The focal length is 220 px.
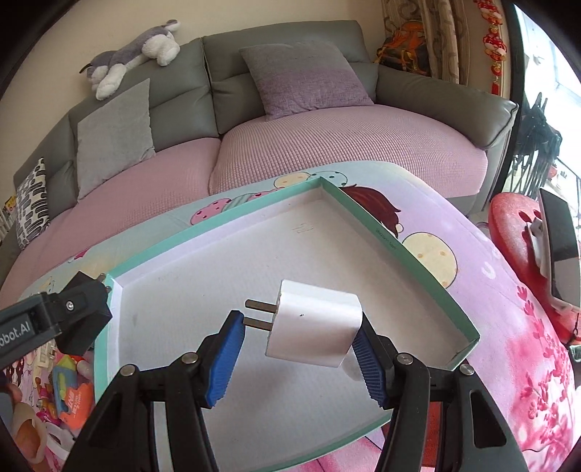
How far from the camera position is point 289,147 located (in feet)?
1.382

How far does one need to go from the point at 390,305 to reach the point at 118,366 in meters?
0.263

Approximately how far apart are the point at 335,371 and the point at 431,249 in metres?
0.143

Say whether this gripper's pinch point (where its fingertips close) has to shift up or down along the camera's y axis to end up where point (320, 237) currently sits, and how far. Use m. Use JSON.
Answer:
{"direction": "up", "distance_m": 0.056}

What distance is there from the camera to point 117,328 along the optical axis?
0.181 m

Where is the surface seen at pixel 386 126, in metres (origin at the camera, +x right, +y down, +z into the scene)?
(0.237, -0.335, 0.470)

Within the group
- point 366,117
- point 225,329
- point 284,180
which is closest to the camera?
point 225,329

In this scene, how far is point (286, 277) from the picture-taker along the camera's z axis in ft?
0.652

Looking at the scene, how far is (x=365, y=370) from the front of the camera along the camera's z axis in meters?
0.085

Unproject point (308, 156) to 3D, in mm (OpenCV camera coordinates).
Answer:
(28, -192, 399)

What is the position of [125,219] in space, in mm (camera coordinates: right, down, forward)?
(-354, -78, 364)

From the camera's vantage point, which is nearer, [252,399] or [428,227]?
[252,399]

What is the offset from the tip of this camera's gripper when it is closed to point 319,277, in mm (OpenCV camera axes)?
(21, -18, 64)

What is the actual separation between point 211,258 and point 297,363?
14.3 centimetres

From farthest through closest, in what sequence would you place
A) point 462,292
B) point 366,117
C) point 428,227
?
point 366,117, point 428,227, point 462,292

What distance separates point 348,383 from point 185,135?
926 mm

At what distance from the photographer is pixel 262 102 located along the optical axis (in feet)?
2.247

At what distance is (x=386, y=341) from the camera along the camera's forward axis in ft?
0.284

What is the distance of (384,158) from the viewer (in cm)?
40.3

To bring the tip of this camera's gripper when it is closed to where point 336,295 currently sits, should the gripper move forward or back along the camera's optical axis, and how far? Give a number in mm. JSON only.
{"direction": "back", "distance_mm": 21}

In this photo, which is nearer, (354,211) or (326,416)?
(326,416)

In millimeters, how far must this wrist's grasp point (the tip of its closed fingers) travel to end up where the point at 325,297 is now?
32

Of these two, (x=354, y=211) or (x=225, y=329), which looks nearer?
(x=225, y=329)

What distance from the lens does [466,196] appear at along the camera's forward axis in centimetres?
52.5

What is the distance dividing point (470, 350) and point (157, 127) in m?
1.016

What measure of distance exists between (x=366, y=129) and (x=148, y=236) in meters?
0.508

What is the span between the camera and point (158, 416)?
0.397ft
